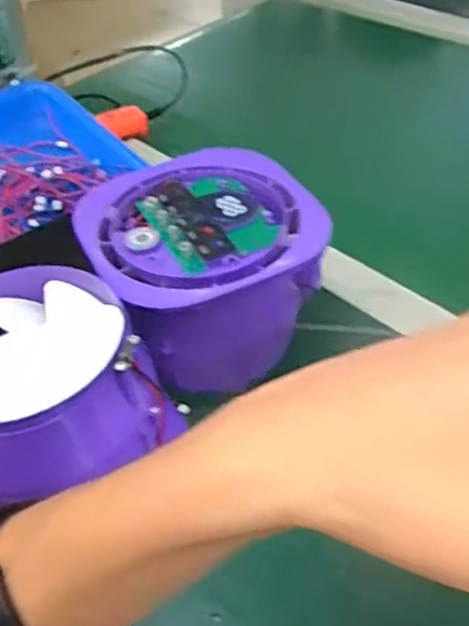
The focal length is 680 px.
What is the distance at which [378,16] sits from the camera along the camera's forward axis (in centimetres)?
92.4

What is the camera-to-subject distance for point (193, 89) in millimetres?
1026

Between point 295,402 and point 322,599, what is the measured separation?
184mm

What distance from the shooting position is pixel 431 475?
0.164 m

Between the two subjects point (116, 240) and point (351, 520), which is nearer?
point (351, 520)

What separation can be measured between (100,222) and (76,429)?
0.471 feet

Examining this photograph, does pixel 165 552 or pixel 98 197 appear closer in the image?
pixel 165 552

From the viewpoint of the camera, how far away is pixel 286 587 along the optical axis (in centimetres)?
33.7

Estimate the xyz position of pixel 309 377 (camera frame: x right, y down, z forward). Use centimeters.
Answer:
(2.1, 1.8, 19.9)

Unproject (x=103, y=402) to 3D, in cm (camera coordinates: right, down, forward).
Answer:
(-6.5, 4.4, 33.6)

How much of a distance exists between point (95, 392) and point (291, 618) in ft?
0.475

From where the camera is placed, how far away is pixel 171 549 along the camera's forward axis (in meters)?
0.191

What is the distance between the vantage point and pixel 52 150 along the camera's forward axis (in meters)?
0.601

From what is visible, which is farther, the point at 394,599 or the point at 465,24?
the point at 465,24

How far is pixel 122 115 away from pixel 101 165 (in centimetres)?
12.5

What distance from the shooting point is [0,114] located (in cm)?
58.7

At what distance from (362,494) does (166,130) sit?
588 mm

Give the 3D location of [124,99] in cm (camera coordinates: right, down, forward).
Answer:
(-16.6, -32.1, 101.3)

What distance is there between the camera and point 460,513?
16.0cm

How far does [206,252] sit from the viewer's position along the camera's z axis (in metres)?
0.388

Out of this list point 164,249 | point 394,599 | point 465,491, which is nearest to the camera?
point 465,491

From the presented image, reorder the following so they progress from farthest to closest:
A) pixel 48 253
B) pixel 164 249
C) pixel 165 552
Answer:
pixel 48 253
pixel 164 249
pixel 165 552

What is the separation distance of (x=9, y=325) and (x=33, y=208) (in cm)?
18.7
